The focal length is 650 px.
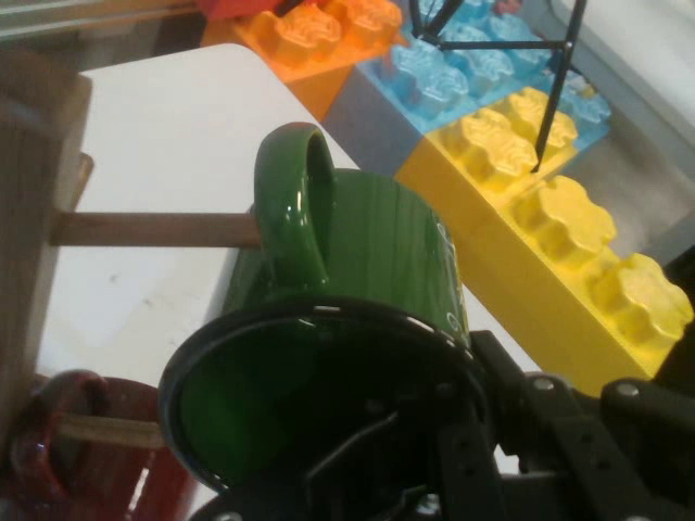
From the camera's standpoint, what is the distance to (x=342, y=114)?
1.03 m

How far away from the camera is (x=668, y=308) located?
885 mm

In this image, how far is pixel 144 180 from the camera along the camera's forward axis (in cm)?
54.7

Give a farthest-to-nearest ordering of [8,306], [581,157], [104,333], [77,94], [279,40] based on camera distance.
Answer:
[581,157] → [279,40] → [104,333] → [8,306] → [77,94]

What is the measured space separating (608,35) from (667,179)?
1359 mm

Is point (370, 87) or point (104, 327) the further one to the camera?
point (370, 87)

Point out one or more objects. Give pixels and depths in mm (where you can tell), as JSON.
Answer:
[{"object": "red mug", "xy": [76, 457], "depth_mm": 282}, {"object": "green mug", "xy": [369, 262]}, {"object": "wooden peg", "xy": [153, 228], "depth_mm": 172}]

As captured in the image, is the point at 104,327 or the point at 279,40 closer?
the point at 104,327

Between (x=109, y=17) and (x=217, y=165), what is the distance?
0.29 meters

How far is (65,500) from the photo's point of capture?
0.27 metres

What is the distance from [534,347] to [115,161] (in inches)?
25.80

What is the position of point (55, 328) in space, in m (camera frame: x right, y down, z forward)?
(-0.196, 0.046, 0.444)

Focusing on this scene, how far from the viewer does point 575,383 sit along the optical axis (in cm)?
93.8

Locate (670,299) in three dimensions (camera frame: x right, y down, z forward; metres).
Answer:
(0.438, 0.054, 0.901)

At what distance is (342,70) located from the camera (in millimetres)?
969

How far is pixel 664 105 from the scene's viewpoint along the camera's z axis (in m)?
1.17

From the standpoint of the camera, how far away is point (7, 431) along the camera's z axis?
10.15 inches

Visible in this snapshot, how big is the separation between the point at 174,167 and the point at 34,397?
330 mm
